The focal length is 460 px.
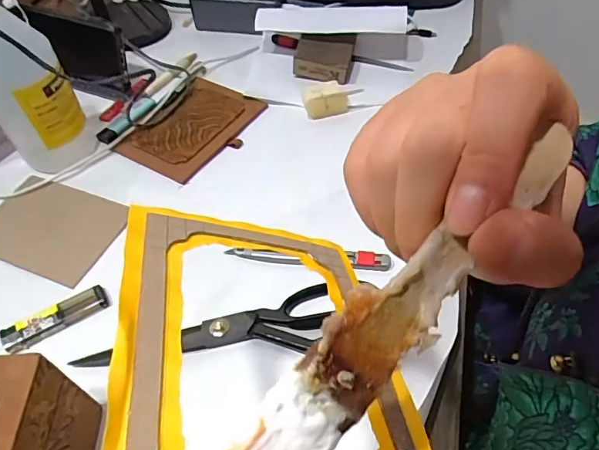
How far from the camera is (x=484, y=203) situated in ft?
0.405

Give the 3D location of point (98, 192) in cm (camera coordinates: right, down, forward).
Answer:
(-20.9, -3.3, 49.8)

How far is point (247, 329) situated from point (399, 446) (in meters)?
0.231

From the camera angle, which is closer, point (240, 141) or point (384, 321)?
point (384, 321)

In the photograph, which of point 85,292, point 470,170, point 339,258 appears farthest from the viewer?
point 85,292

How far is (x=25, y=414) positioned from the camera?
0.867 ft

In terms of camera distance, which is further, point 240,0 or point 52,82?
point 240,0

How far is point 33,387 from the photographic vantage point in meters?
0.273

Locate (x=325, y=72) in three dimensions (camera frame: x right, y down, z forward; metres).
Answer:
(0.035, -0.195, 0.597)

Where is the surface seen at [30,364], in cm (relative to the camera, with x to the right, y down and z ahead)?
(-15.7, 8.2, 27.9)

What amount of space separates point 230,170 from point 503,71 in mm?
430

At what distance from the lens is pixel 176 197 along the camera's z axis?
492 millimetres

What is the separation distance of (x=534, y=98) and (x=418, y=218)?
44 mm

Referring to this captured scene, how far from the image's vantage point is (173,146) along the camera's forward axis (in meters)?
0.524

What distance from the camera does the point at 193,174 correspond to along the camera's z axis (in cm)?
50.7

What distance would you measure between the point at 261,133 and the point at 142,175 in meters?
0.140

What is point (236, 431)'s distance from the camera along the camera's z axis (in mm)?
356

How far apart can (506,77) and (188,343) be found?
32.8 cm

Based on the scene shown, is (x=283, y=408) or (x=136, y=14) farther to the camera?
(x=136, y=14)

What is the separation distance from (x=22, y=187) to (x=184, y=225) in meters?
0.381

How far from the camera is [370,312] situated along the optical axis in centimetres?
13.0

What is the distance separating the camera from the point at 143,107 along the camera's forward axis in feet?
1.866

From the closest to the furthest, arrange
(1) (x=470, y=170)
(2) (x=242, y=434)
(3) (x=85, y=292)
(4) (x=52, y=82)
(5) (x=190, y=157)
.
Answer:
(1) (x=470, y=170) < (2) (x=242, y=434) < (3) (x=85, y=292) < (4) (x=52, y=82) < (5) (x=190, y=157)
